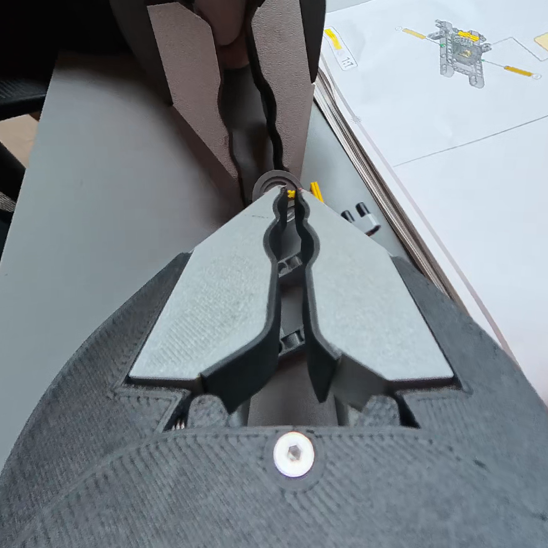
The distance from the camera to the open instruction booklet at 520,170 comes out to 0.153 m.
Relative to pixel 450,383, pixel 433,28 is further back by 0.129 m.
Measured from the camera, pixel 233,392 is 0.074 m away.
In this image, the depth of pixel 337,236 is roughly 0.102 m.
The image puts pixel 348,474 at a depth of 0.052 m.
